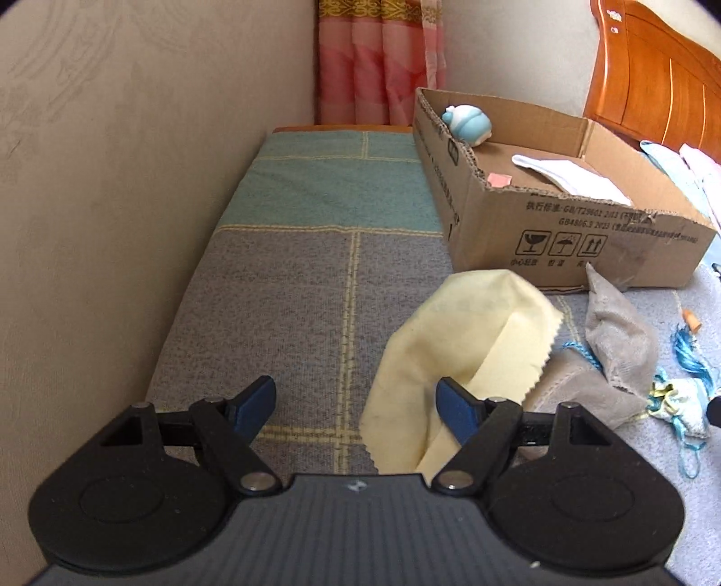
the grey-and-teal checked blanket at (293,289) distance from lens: 21.1 cm.
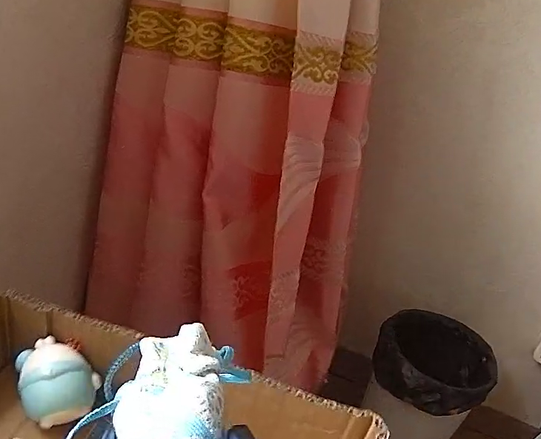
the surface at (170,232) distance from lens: 75.5 cm.
